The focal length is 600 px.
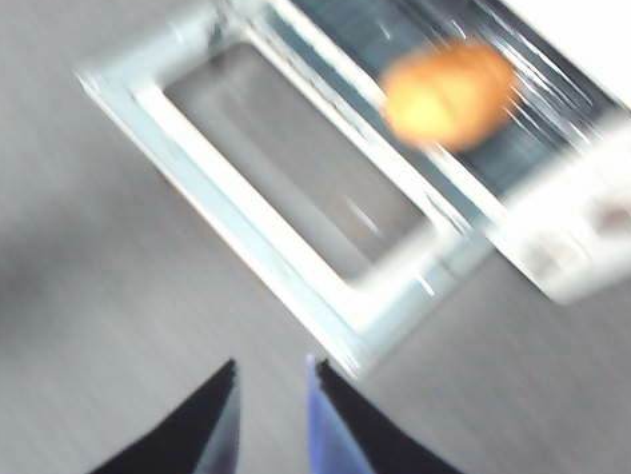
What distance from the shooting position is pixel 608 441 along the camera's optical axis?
0.449 m

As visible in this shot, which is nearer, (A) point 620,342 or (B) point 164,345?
(B) point 164,345

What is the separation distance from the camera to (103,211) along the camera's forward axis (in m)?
0.427

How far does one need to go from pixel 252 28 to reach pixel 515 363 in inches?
12.92

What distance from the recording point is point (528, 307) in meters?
0.468

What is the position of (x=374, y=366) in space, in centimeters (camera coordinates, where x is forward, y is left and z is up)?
(43.1, -4.2, -9.3)

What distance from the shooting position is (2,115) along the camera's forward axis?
43.4 cm

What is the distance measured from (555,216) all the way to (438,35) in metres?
0.182

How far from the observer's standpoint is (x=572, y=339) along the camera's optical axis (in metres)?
0.468

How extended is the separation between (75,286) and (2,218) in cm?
7.1

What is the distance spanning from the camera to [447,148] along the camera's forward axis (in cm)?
43.3

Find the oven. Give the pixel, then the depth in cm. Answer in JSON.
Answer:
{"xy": [592, 219], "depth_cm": 35.6}

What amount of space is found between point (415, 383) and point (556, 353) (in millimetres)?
114

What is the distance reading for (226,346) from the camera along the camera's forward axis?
415mm

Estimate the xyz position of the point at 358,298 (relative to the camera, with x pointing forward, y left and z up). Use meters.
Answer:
(0.443, -0.031, -0.045)

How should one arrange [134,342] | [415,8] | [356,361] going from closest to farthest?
[134,342]
[356,361]
[415,8]

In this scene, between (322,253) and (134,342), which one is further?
(322,253)

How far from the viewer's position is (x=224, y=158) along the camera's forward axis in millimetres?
458
